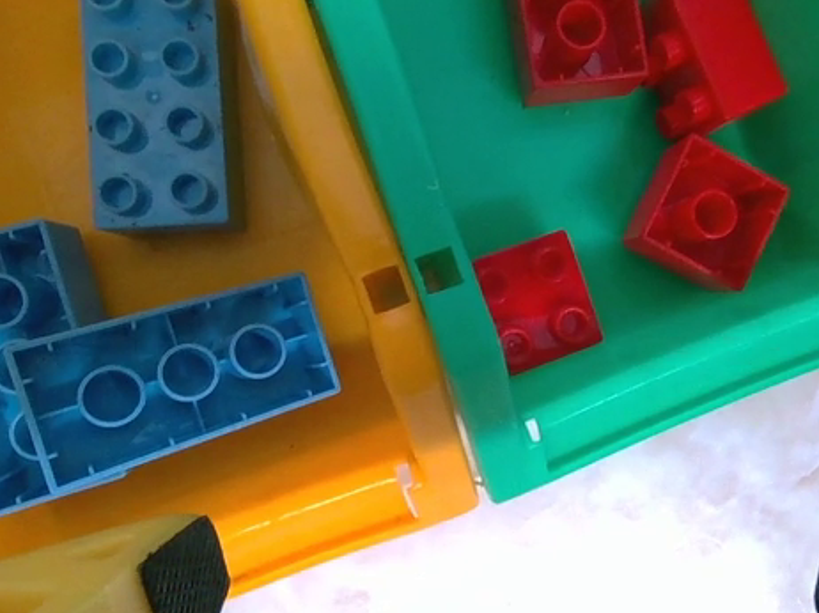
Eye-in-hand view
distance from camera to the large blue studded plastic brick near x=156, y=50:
0.169 meters.
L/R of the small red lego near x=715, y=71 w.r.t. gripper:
Right.
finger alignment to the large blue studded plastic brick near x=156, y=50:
0.089 meters to the left, 0.053 meters up.
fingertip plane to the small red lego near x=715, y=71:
0.116 meters.
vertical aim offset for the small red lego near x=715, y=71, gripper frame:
0.046 meters up.
